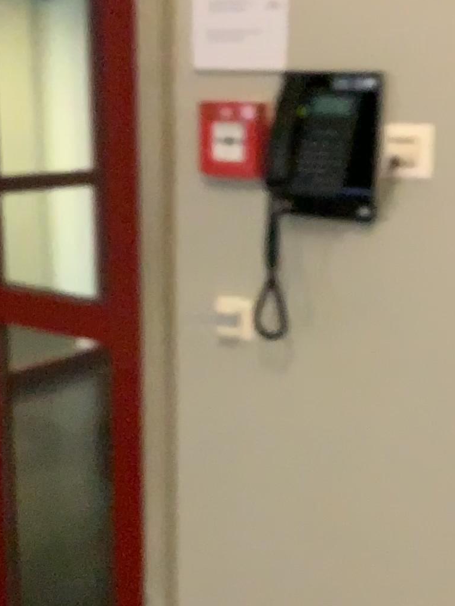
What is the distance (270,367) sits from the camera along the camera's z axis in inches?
74.1

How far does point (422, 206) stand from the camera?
164cm

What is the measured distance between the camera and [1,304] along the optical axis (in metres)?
2.36

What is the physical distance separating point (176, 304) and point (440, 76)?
707mm

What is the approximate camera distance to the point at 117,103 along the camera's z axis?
196 cm

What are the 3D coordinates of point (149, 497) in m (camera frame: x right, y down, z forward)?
(-0.17, 0.42, 2.10)

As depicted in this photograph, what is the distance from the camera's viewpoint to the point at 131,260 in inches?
80.8

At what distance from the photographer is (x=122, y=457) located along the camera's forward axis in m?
2.14

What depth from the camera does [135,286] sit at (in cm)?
205

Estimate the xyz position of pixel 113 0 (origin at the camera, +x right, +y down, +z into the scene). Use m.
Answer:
(-0.22, -0.58, 1.91)

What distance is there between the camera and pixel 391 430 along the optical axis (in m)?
1.75

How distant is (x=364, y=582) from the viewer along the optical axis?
184 centimetres

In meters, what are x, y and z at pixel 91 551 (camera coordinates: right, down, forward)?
(-0.48, 0.88, 3.43)

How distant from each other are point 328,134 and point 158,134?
44cm
